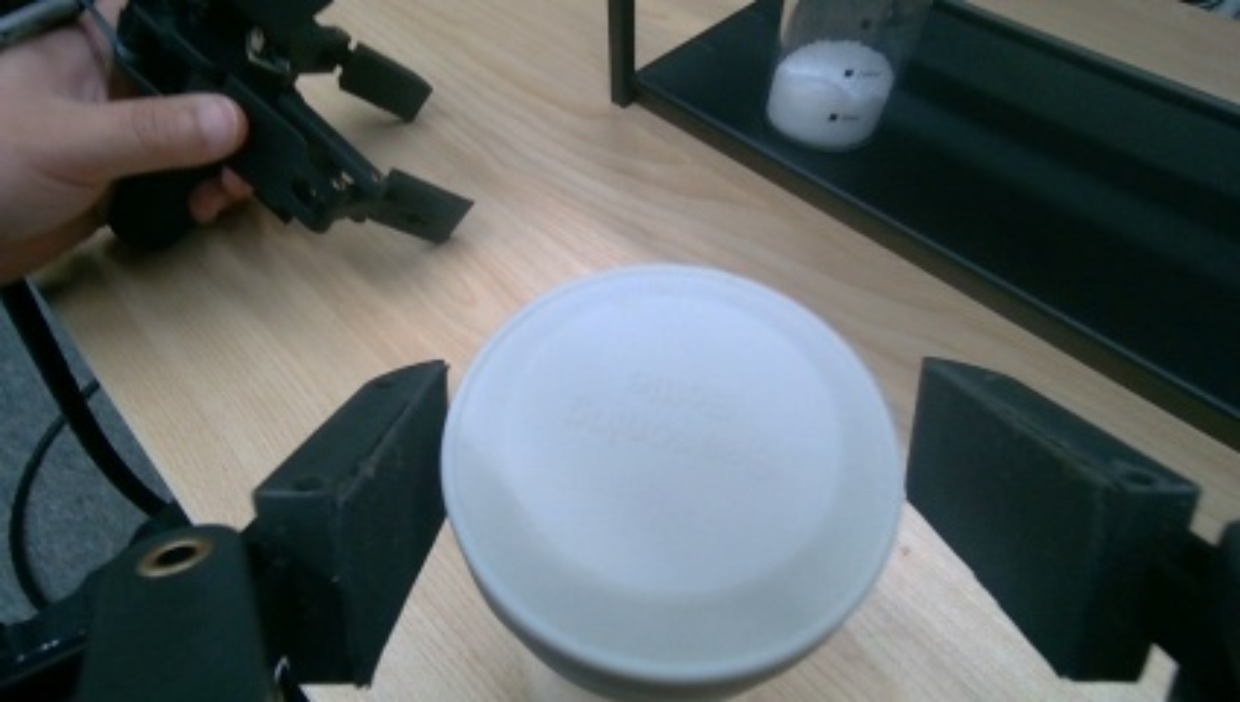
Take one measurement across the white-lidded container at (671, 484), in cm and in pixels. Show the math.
Real size ≈ 5.2 cm
Edges: (474, 576), (872, 377)
Apparent size = √((872 - 474)² + (576 - 377)²) = 445 px
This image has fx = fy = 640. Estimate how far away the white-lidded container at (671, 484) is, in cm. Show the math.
Depth = focal length · real size / apparent size = 640 · 5.2 / 445 = 7.5 cm
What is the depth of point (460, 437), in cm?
7.0
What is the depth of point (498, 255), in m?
0.265
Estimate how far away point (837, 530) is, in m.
0.067
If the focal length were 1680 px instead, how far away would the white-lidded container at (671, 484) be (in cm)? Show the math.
Depth = focal length · real size / apparent size = 1680 · 5.2 / 445 = 19.6 cm
